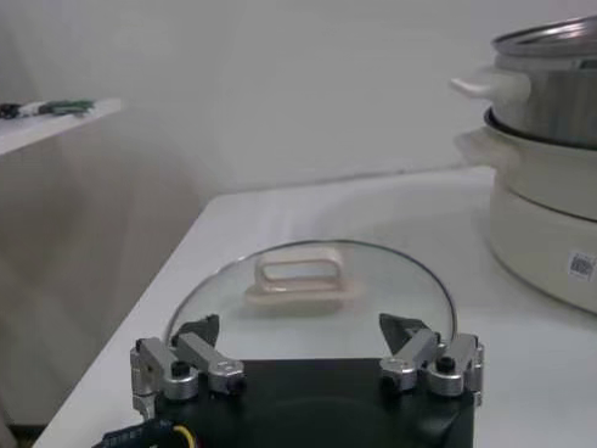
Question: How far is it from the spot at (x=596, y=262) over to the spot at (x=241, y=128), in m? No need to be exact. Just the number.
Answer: 0.56

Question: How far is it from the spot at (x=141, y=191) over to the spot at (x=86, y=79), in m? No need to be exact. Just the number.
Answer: 0.23

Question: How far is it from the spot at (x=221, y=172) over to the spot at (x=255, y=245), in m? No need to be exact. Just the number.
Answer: 0.25

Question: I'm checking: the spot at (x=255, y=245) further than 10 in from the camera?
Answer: yes

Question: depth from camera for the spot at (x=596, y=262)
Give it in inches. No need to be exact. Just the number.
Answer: 13

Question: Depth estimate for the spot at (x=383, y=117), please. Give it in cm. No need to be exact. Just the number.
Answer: 70

